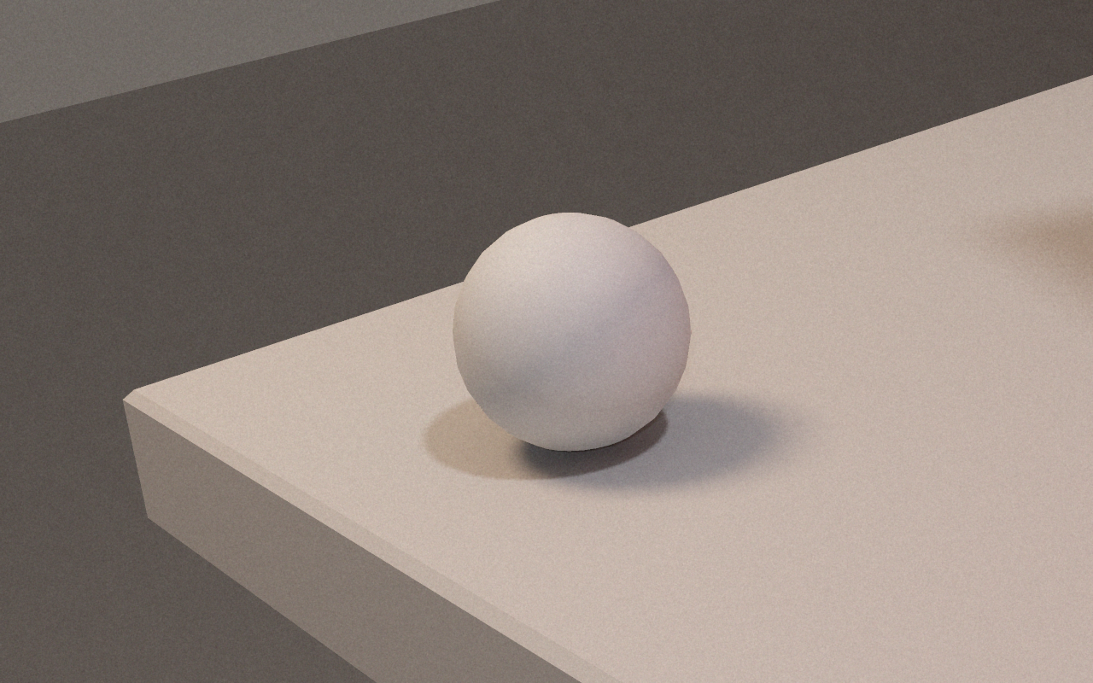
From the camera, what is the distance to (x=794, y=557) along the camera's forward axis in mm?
286

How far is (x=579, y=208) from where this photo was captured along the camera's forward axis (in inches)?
130.73

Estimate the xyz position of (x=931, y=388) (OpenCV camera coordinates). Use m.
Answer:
(0.066, 0.008, 0.338)

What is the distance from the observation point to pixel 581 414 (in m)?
0.31

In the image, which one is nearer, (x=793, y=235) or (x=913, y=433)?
(x=913, y=433)

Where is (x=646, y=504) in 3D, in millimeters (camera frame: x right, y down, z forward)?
(16, 26, 309)

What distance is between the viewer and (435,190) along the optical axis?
11.617 ft

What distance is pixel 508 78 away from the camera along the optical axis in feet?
14.27

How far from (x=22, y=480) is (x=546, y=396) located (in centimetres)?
227.9

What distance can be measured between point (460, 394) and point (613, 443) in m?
0.05

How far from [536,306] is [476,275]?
15mm

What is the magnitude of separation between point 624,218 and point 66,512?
3.909ft

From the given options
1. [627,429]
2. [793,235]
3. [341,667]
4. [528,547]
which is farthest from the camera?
[341,667]

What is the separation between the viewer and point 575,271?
311 mm

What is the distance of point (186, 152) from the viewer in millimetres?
4063

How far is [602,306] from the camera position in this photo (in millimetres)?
310
